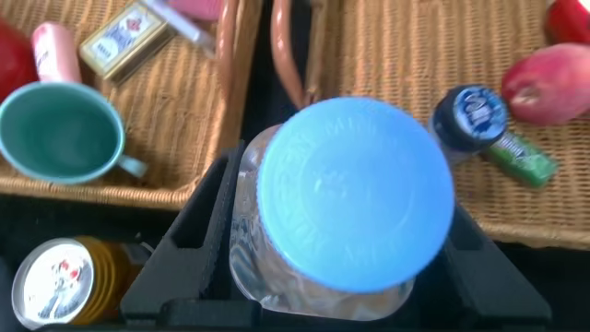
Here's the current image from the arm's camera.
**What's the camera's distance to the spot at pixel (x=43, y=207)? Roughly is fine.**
34cm.

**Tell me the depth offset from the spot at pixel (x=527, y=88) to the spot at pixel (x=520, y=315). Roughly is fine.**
That's about -20cm.

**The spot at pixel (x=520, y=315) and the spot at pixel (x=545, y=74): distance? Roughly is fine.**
I get 28cm.

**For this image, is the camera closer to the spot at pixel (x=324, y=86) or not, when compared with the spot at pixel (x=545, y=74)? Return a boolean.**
False

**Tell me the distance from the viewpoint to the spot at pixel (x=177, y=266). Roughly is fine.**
About 7cm.

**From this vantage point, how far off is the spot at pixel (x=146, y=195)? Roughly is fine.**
I'd estimate 25cm.

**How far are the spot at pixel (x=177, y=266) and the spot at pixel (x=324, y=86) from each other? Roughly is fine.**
I get 29cm.

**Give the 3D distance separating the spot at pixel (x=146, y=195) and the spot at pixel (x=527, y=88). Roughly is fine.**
It's about 35cm.

